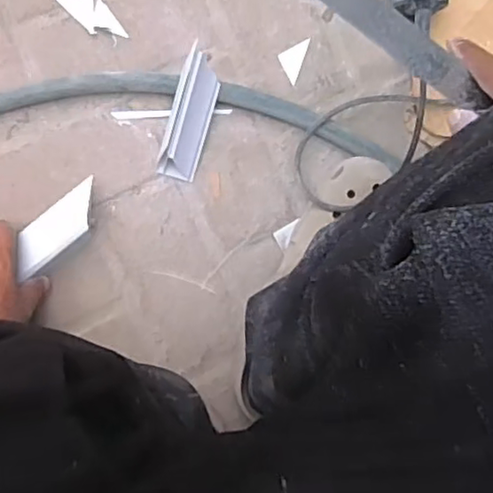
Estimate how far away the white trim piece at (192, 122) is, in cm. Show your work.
Edges: (205, 53), (168, 178)
Actual size ≈ 14.3 cm
Size in pixels = sqrt((205 - 168)^2 + (178 - 53)^2) = 130 px
Focal length ≈ 630 px
Depth = focal length * actual size / size in pixels = 630 * 14.3 / 130 = 69.3 cm
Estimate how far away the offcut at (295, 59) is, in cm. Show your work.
Edges: (308, 38), (291, 86)
Actual size ≈ 5.6 cm
Size in pixels = sqrt((308 - 291)^2 + (86 - 38)^2) = 51 px
Depth = focal length * actual size / size in pixels = 630 * 5.6 / 51 = 69.2 cm
